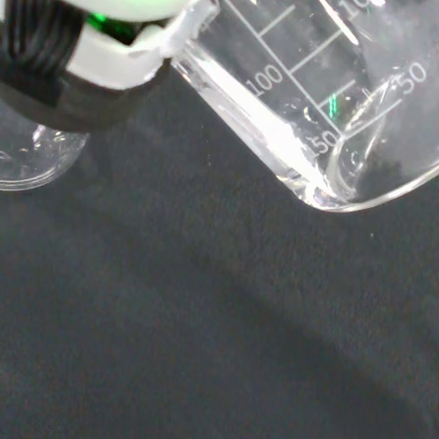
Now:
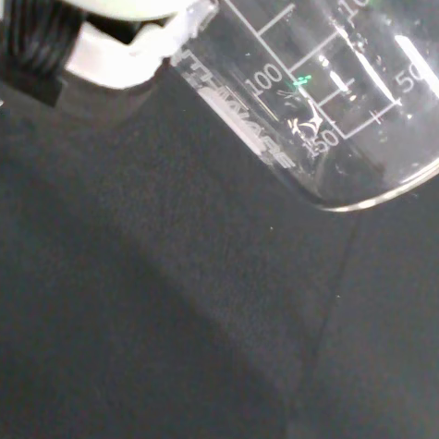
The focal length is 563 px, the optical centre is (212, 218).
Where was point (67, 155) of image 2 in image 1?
[146, 197]
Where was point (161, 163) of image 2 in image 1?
[240, 188]
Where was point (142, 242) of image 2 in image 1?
[234, 270]
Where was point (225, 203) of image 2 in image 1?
[316, 217]
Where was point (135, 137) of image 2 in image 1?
[209, 167]
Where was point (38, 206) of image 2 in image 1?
[125, 250]
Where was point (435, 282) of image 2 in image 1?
out of view
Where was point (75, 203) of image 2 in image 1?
[160, 242]
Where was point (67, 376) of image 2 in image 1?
[179, 417]
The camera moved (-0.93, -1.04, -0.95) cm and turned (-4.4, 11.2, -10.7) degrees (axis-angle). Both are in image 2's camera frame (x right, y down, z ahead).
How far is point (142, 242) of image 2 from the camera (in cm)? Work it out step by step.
Match in image 1: (234, 270)
Lens distortion: small
Corrected for the turn = (234, 270) rotated by (4.4, -11.2, 10.7) degrees = (118, 220)
Parallax in x = 118 - 142 = -24 px
Pixels from centre = 118 - 212 = -94 px
Depth = (focal length × move right - pixels from centre × move ahead) / parallax = (563 × (-0.93) - (-94) × (-0.95)) / (-24) = (-523.59 - 89.3) / (-24) = -612.89 / (-24) = 25.5 cm
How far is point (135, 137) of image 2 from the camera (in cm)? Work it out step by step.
Match in image 1: (209, 167)
Lens distortion: small
Corrected for the turn = (209, 167) rotated by (4.4, -11.2, 10.7) degrees = (111, 112)
Parallax in y = 112 - 137 = -25 px
Pixels from centre = 112 - 218 = -106 px
Depth = (focal length × move down - pixels from centre × move ahead) / parallax = (563 × (-1.04) - (-106) × (-0.95)) / (-25) = (-585.52 - 100.7) / (-25) = -686.22 / (-25) = 27.4 cm
